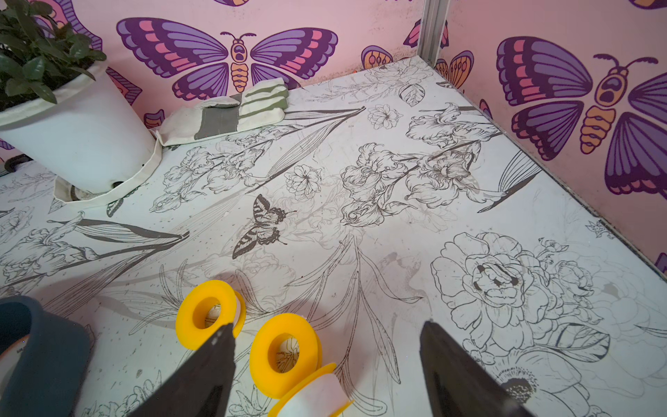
The spot at (253, 148) sits 15.5 inches from the camera.
Measured in 3D, the distance from the spot at (176, 284) to the spot at (510, 214) is 15.4 inches.
The photo places the spot at (130, 209) at a depth of 13.8 inches.
From the viewpoint of this photo, the spot at (176, 284) is 10.7 inches away.
